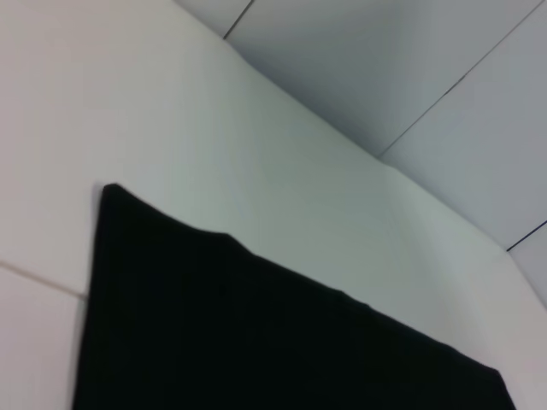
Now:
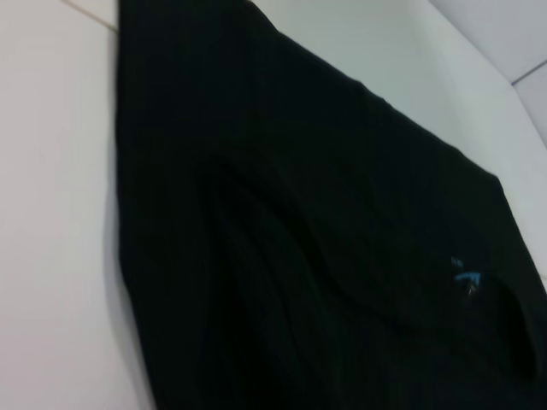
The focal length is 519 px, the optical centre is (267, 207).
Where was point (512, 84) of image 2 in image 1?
[507, 250]
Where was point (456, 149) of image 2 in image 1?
[450, 346]
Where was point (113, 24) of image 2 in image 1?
[83, 292]
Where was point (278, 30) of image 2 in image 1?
[253, 253]
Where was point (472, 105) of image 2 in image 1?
[464, 284]
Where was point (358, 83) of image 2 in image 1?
[339, 292]
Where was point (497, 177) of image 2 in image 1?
[497, 370]
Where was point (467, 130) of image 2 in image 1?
[462, 315]
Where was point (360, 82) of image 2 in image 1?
[341, 291]
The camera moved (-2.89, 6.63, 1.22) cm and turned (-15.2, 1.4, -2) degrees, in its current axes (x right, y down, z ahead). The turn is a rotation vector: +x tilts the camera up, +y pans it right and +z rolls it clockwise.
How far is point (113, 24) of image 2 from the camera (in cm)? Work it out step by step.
Same point in image 1: (83, 292)
Lens distortion: small
With the camera's turn undone = (83, 292) rotated by (15.2, -1.4, 2) degrees = (69, 147)
Disparity in y = 147 - 24 = 123 px
Pixels from centre = 147 - 207 = -60 px
Depth = (focal length * move down - pixels from centre * move ahead) / disparity = (519 * 6.63 - (-60) * 1.22) / 123 = (3440.97 - (-73.2)) / 123 = 3514.17 / 123 = 28.6 cm
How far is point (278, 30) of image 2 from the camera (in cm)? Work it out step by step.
Same point in image 1: (253, 253)
Lens distortion: small
With the camera's turn undone = (253, 253) rotated by (15.2, -1.4, 2) degrees = (241, 113)
Disparity in y = 113 - 30 = 83 px
Pixels from centre = 113 - 207 = -94 px
Depth = (focal length * move down - pixels from centre * move ahead) / disparity = (519 * 6.63 - (-94) * 1.22) / 83 = (3440.97 - (-114.68)) / 83 = 3555.65 / 83 = 42.8 cm
